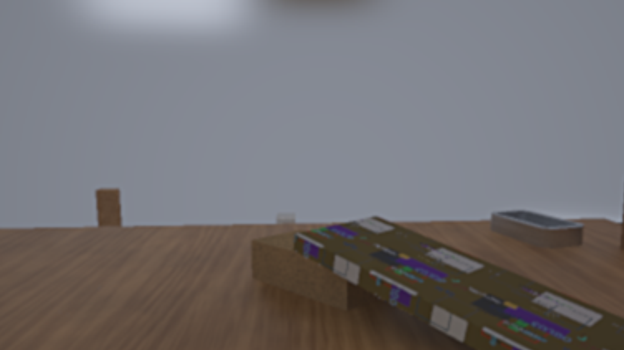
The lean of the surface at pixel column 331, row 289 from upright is 0 degrees.
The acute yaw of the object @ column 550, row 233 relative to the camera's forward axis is 17 degrees.
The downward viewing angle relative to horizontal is 7 degrees.
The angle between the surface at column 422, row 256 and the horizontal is 11 degrees.
